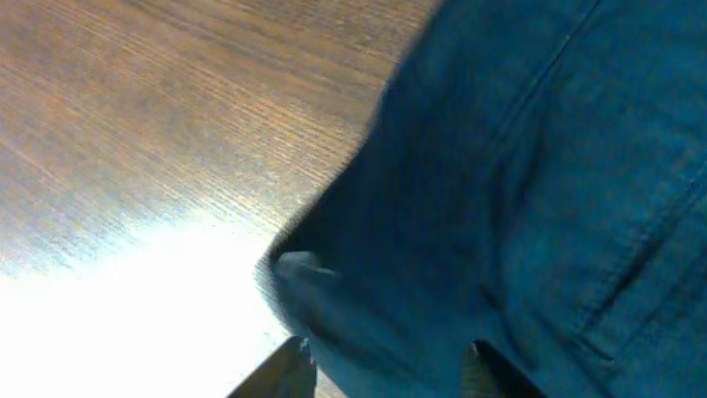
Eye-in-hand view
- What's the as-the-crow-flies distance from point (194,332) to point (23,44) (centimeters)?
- 21.7 cm
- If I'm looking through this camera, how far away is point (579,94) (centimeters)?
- 16.3 cm
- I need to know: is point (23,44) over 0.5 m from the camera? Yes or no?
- No
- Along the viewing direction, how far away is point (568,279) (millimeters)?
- 162 mm
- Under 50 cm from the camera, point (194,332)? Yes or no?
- Yes
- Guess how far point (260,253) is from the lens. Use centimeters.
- 21.7 cm
